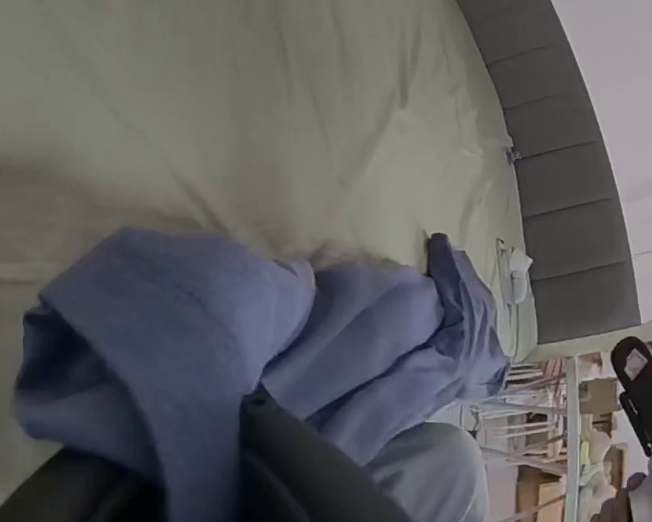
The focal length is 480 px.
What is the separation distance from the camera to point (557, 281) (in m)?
1.166

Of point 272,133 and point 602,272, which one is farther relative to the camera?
point 602,272

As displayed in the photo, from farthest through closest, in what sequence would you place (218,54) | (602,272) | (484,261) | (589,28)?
(589,28)
(602,272)
(484,261)
(218,54)

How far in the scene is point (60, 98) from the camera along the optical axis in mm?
149

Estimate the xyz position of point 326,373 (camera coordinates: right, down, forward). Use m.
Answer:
(0.002, 0.054, 0.230)

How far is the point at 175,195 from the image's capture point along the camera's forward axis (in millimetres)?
199

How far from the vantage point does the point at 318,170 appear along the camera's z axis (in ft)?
1.049

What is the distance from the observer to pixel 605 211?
1128 mm

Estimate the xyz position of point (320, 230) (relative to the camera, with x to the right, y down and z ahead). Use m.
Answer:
(-0.003, -0.020, 0.311)

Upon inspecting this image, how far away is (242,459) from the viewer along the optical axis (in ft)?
0.284

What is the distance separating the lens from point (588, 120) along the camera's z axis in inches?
45.57

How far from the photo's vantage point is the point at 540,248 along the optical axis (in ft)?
3.909

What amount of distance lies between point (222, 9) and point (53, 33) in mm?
127

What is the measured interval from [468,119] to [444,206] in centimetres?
37.2

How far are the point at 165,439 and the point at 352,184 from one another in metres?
0.305

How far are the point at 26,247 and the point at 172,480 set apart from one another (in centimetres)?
10.1

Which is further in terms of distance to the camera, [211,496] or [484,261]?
[484,261]

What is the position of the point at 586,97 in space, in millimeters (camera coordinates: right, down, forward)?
(741, -405, 1162)

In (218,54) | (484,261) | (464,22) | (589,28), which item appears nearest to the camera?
(218,54)

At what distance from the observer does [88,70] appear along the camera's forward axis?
161 mm

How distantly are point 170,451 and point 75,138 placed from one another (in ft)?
0.420

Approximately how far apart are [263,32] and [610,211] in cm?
114.9

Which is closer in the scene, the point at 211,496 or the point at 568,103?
the point at 211,496
